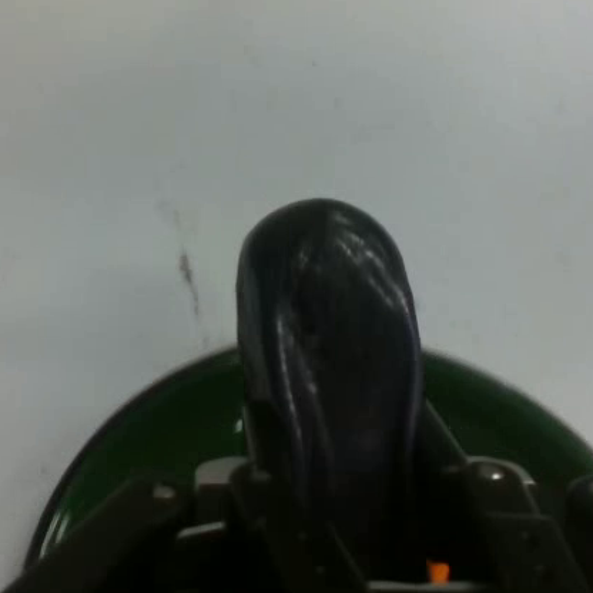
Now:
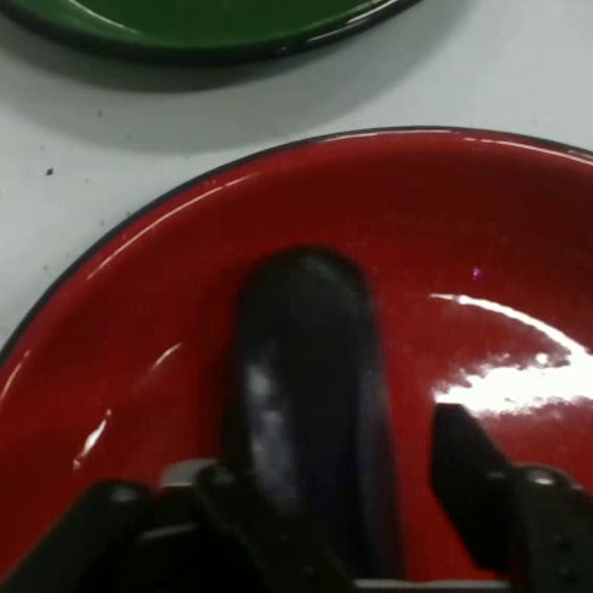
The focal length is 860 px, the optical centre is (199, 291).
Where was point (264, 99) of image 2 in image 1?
out of view
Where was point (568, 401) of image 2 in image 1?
out of view
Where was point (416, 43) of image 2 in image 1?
out of view
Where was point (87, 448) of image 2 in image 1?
out of view
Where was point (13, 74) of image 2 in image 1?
out of view
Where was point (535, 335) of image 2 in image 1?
out of view
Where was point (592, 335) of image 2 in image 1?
out of view
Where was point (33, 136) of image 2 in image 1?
out of view
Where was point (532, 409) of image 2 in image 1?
out of view
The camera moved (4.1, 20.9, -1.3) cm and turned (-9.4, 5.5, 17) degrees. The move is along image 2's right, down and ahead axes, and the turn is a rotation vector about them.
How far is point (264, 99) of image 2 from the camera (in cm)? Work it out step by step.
In image 1: out of view, so can't triangulate
Estimated depth ~ 29.9 cm
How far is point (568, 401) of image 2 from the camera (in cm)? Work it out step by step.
In image 1: out of view, so can't triangulate
Estimated depth ~ 24.0 cm
